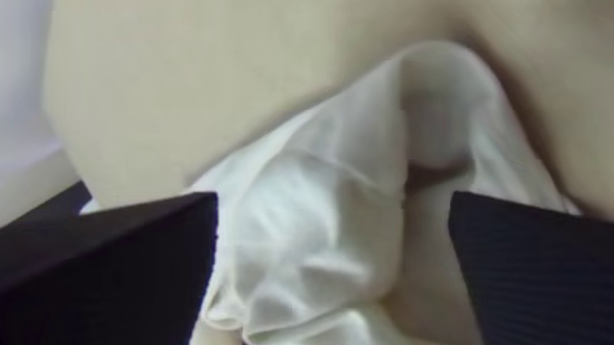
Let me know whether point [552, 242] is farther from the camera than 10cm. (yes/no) no
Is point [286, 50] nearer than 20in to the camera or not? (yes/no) yes
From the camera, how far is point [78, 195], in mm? roughly 1539mm
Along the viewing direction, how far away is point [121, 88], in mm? roughly 346mm
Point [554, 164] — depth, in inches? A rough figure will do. roughly 5in
